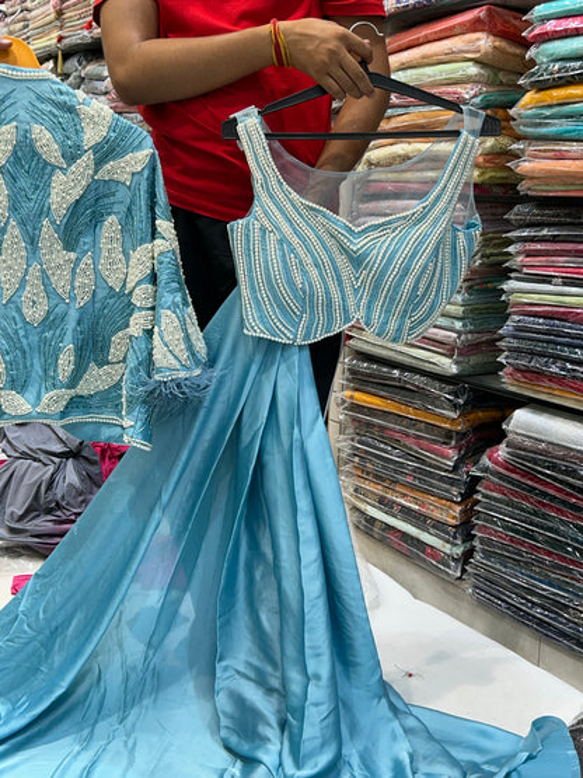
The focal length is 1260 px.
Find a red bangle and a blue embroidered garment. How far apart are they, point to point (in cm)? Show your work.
Red bangle: at (279, 45), depth: about 180.0 cm
Blue embroidered garment: at (348, 257), depth: about 193.1 cm
Offset across the image: about 30.6 cm
Depth offset = 193.1 - 180.0 = 13.1 cm
Total distance = sqrt(offset across the image^2 + depth offset^2) = sqrt(30.6^2 + 13.1^2) = 33.3 cm
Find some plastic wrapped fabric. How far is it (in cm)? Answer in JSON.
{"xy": [416, 387], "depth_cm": 263.5}
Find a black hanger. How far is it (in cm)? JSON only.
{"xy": [380, 84], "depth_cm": 186.6}
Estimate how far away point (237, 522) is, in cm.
199.8
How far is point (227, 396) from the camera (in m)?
2.009
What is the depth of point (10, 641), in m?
2.057
